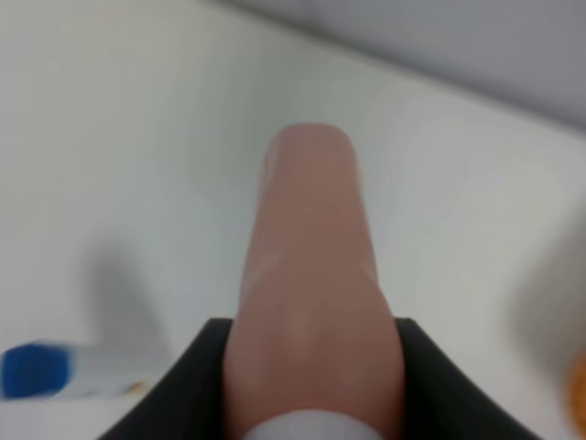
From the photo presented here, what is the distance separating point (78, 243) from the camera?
44.7 centimetres

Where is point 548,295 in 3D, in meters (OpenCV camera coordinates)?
(0.196, 0.055, 0.426)

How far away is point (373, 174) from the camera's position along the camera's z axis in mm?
480

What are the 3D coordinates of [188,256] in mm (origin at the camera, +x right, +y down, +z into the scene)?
(-81, 26, 436)

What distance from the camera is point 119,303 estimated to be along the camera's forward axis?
429mm

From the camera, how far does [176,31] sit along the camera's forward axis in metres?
0.50

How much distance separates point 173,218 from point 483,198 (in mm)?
254

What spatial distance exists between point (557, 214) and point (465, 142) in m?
0.09

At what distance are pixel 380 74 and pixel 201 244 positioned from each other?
8.86 inches

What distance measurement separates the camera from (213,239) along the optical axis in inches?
17.20

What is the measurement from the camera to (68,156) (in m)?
0.47

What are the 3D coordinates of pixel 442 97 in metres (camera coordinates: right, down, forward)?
(0.133, -0.110, 0.487)

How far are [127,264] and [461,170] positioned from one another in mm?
285

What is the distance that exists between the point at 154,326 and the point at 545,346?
29.5 centimetres

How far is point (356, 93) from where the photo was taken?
0.50 metres

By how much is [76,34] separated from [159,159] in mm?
151

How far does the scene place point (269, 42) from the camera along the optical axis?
49.8 cm

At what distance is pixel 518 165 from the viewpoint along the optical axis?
1.498 ft
